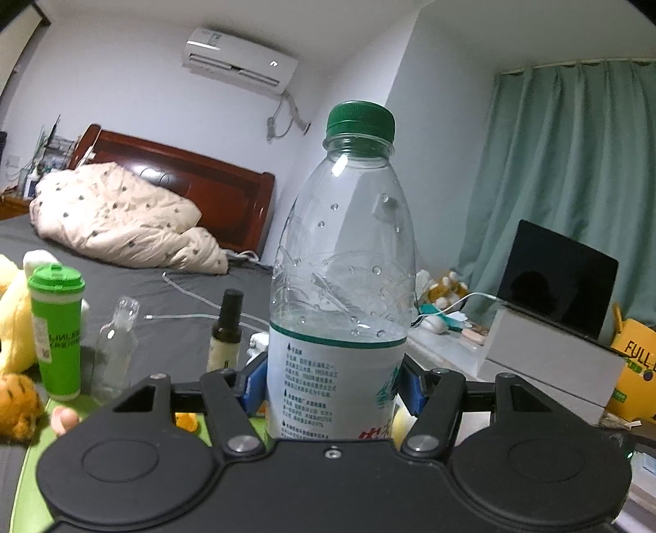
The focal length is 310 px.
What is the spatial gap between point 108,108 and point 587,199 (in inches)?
113.09

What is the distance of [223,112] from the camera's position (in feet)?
6.163

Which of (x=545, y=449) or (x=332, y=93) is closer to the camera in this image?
(x=545, y=449)

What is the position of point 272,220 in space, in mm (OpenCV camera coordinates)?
(-468, -449, 2191)

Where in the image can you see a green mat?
(31, 463)

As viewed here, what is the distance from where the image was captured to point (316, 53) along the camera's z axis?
69.23 inches

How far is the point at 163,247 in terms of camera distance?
101.5 cm

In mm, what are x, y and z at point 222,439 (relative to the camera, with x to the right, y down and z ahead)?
(-27, 38, 63)

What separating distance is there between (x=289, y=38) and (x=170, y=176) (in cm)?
128.6

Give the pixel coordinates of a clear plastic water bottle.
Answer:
(342, 287)

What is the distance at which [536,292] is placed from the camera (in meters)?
0.627

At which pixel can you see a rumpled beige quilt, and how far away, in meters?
(119, 222), 0.985 meters

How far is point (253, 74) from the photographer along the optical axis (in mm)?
1752

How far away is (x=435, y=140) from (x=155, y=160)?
1.772 meters

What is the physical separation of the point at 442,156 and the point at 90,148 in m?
2.182

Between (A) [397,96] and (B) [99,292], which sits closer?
(B) [99,292]

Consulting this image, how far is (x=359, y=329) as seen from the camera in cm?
10.1

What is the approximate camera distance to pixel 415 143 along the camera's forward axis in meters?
1.191

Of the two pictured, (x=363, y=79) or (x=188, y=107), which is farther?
(x=188, y=107)

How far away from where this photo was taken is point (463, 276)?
4.383 feet
